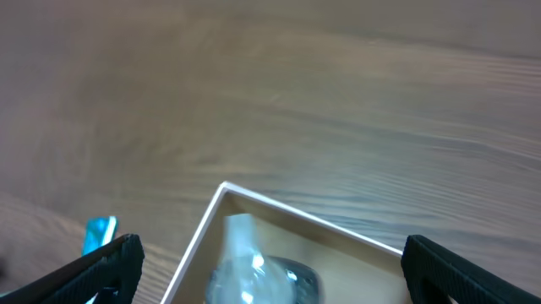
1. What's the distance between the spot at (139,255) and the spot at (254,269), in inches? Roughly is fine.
2 in
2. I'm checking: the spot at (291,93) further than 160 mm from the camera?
Yes
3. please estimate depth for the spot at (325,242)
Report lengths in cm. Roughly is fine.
29 cm
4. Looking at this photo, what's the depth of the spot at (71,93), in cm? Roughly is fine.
41 cm
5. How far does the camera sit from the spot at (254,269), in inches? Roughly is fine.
5 in
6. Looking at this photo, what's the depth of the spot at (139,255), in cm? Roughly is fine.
10 cm
